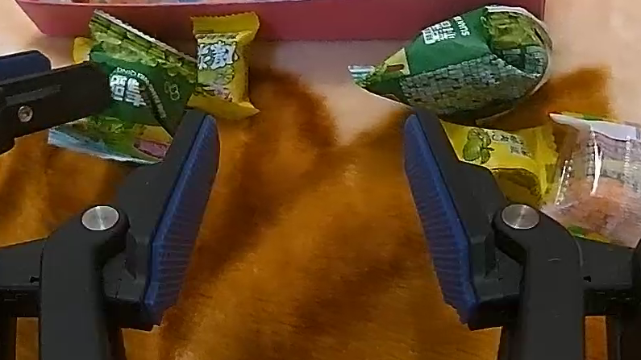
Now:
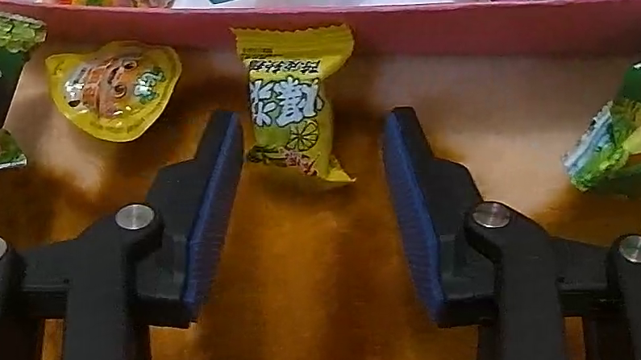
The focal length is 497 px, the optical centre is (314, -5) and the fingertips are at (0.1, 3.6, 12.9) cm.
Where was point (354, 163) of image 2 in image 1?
[260, 101]
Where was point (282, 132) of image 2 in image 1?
[213, 73]
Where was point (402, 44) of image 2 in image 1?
[291, 28]
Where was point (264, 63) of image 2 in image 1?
[206, 35]
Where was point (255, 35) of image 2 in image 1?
[203, 20]
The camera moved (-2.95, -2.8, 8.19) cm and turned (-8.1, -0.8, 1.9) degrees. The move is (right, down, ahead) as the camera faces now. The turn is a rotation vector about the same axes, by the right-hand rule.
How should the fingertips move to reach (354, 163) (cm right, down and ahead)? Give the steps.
In image 1: (260, 101)
Lens distortion: small
Without the rotation = (260, 101) rotated by (8.1, 0.8, -1.9) degrees = (270, 31)
Shift in y = 31 - 163 = -132 px
Pixels from centre = 31 - (-5) = 36 px
Depth = (focal length * move down - pixels from centre * move ahead) / shift = (497 * (-2.8) - 36 * 8.19) / (-132) = (-1391.6 - 294.84) / (-132) = -1686.44 / (-132) = 12.8 cm
Right of the camera ≈ 1.1 cm
Down from the camera ≈ 4.5 cm
From the fingertips = (right, down, depth) - fingertips = (1.1, 4.5, 12.8) - (0.1, 3.6, 12.9) = (1.0, 0.9, -0.1) cm
Is that point where the fingertips would close? yes
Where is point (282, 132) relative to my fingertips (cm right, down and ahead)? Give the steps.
In image 1: (213, 73)
Lens distortion: small
Without the rotation = (213, 73) rotated by (8.1, 0.8, -1.9) degrees = (223, 5)
Shift in y = 5 - 132 = -127 px
Pixels from centre = 5 - (-5) = 10 px
Depth = (focal length * move down - pixels from centre * move ahead) / shift = (497 * (-2.8) - 10 * 8.19) / (-127) = (-1391.6 - 81.9) / (-127) = -1473.5 / (-127) = 11.6 cm
Right of the camera = (x - centre x) * depth / focal length = (282 - 314) * 11.6 / 497 = -0.7 cm
Down from the camera = (y - centre y) * depth / focal length = (132 - (-5)) * 11.6 / 497 = 3.2 cm
From the fingertips = (right, down, depth) - fingertips = (-0.7, 3.2, 11.6) - (0.1, 3.6, 12.9) = (-0.8, -0.4, -1.3) cm
Is that point where the fingertips would close? yes
